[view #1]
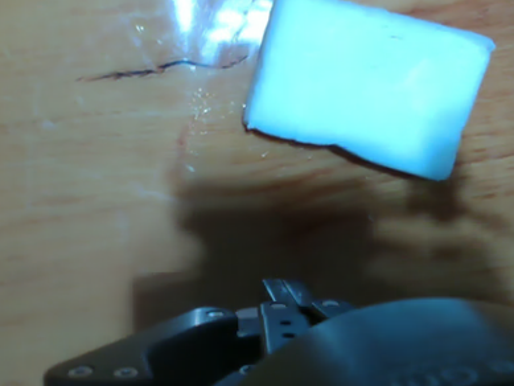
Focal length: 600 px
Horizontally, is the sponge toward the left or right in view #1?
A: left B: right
B

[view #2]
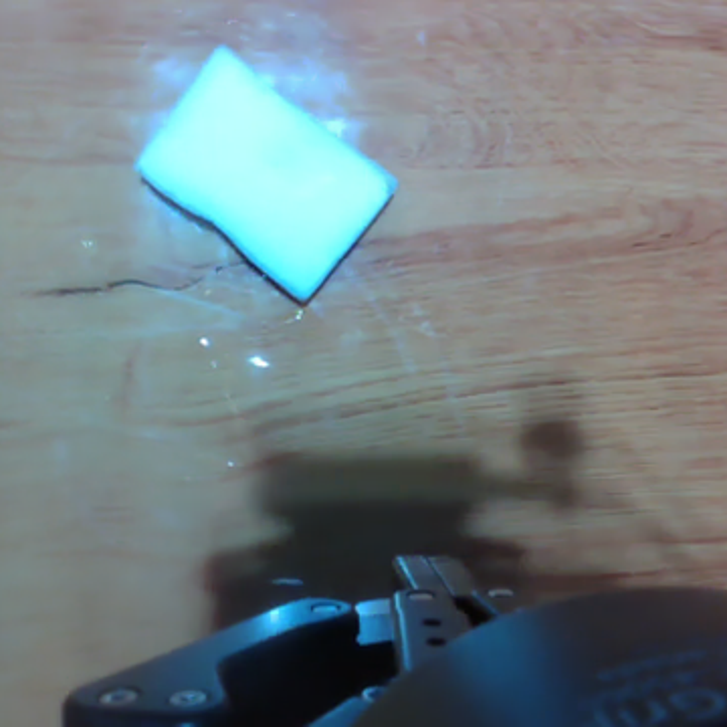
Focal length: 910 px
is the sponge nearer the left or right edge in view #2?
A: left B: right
A

